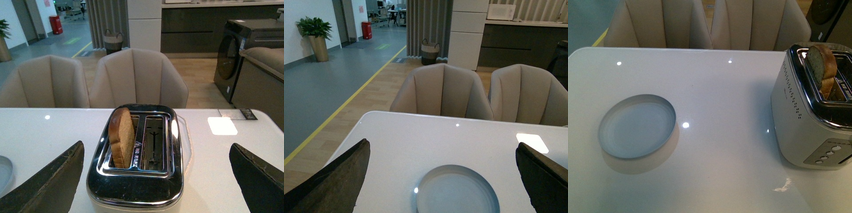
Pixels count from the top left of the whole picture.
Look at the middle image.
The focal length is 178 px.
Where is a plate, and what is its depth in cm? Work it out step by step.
Position in the image: (458, 190)
Endpoints: (418, 189), (493, 189)
Size in the image = 493 − 418 = 75 px
Physical size ≈ 19.4 cm
Depth = focal length × physical size ÷ size in the image = 178 × 19.4 ÷ 75 = 46.0 cm
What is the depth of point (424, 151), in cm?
59.8
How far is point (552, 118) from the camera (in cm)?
90.9
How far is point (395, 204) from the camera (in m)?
0.43
